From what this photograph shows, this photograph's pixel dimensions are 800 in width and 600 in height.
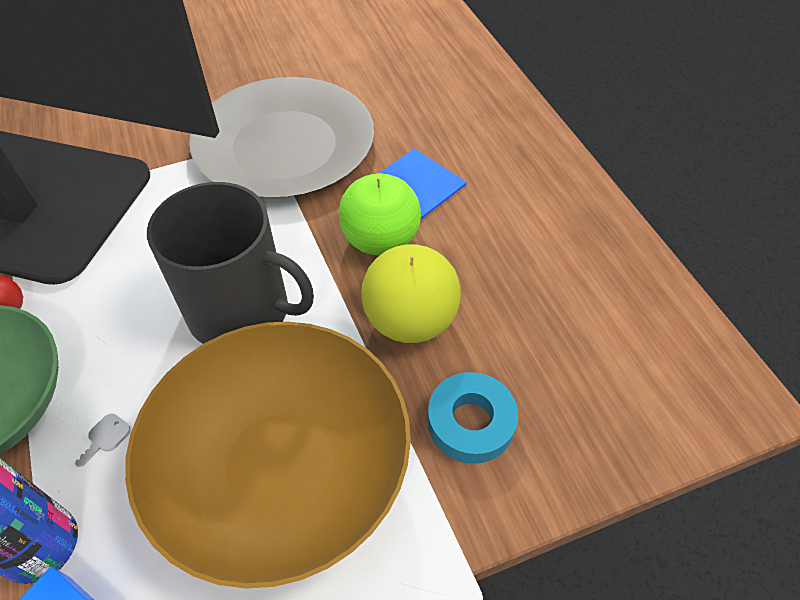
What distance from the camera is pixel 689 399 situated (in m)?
0.524

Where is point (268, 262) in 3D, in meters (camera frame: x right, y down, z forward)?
(-0.100, -0.029, 0.490)

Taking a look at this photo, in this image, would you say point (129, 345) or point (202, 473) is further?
point (129, 345)

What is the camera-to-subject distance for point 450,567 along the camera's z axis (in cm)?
44.6

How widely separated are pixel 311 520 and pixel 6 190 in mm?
420

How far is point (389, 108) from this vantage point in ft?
2.445

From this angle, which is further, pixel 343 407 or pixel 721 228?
pixel 721 228

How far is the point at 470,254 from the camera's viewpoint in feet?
2.017

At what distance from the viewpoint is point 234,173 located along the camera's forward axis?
665mm

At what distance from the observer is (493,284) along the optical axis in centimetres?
59.3

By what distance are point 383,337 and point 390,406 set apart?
0.093 meters

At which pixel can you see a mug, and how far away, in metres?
(216, 238), 0.561 metres

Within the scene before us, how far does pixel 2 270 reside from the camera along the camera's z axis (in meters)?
0.592

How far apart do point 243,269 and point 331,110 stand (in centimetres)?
31.6

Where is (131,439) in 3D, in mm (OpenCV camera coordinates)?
(-187, 97, 449)

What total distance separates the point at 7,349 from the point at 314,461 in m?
0.277

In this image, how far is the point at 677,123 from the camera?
185.4 cm
